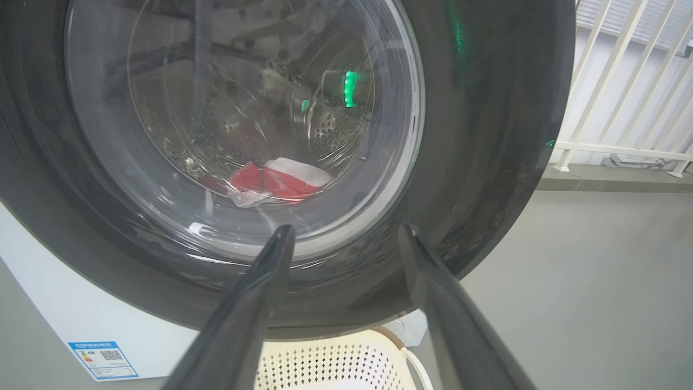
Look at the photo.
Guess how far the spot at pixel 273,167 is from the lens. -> About 380 mm.
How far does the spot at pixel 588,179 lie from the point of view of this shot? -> That's 1461 mm.
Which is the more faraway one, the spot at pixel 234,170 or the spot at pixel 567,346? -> The spot at pixel 567,346, I'd say.
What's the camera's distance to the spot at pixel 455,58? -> It's roughly 224 mm from the lens.
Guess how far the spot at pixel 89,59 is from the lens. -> The camera is 227 mm from the spot at pixel 89,59.
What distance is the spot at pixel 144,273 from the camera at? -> Maybe 294 mm.
